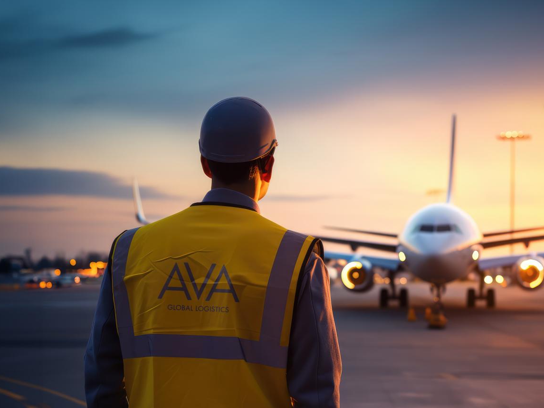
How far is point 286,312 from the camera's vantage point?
7.04ft

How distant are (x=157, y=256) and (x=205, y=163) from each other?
48 centimetres

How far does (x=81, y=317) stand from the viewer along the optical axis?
24277mm

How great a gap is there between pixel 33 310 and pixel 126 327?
27.9 m

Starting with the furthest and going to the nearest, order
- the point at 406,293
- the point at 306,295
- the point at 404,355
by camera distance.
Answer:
the point at 406,293 → the point at 404,355 → the point at 306,295

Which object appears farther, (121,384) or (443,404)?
(443,404)

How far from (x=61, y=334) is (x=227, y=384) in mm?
17849

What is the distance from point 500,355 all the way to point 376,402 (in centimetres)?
574

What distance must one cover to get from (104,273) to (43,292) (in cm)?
4950

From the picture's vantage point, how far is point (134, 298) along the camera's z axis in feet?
7.54

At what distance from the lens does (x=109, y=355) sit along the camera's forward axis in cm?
242

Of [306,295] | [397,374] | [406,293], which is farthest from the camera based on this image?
[406,293]

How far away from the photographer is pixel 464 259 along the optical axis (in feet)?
70.5

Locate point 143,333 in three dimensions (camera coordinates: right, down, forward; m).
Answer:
(-0.44, 0.44, 2.26)

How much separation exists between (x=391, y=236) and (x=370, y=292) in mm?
31052

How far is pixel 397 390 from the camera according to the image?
995cm

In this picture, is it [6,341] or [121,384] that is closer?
[121,384]

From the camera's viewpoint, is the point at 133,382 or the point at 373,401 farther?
the point at 373,401

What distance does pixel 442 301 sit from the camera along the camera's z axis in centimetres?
3615

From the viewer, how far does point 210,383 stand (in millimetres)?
2120

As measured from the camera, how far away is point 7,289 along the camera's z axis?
55454 mm

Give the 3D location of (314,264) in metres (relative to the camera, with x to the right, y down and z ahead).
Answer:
(0.14, 0.20, 2.18)

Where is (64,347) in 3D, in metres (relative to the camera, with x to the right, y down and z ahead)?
(-4.86, 3.38, 15.68)
